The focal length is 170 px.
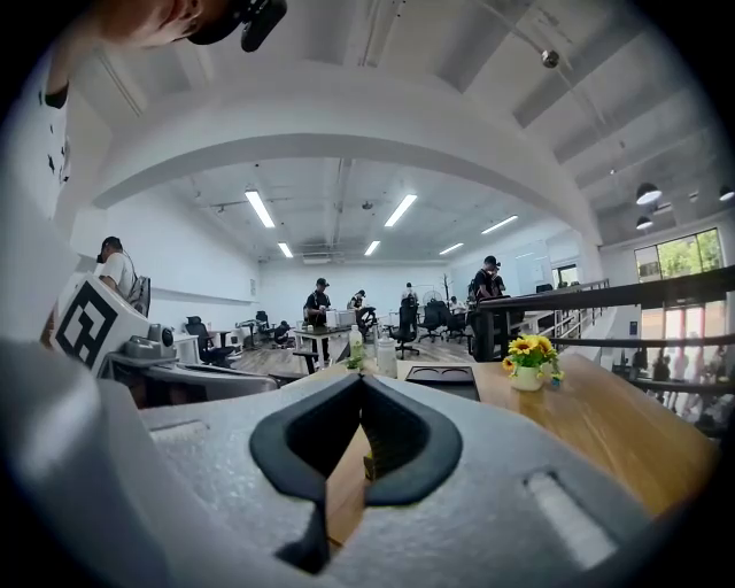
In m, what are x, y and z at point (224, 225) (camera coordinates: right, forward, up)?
(-3.560, 3.499, 1.679)

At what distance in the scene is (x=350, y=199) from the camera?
3.594 m

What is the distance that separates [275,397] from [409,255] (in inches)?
243.90

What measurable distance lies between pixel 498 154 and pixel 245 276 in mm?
6383

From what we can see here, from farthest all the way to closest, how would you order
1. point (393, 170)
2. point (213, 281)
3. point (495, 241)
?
point (495, 241)
point (213, 281)
point (393, 170)

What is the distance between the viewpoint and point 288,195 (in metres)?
3.125

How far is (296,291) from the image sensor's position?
5582mm

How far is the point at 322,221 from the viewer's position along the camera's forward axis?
14.008 feet

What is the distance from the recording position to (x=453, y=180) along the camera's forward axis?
10.009 feet

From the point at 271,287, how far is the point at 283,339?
1.884 m

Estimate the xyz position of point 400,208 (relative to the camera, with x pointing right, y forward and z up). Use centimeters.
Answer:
(63.3, 301.1, 156.1)

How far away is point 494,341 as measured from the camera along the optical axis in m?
1.120

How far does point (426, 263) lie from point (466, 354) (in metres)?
3.856

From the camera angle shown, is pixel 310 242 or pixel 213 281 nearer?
pixel 213 281

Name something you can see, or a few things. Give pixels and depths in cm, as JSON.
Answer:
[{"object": "lid", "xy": [439, 377], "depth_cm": 47.0}]

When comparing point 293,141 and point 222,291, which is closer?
point 293,141

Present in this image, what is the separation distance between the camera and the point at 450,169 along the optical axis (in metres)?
1.223

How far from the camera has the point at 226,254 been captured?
149.81 inches
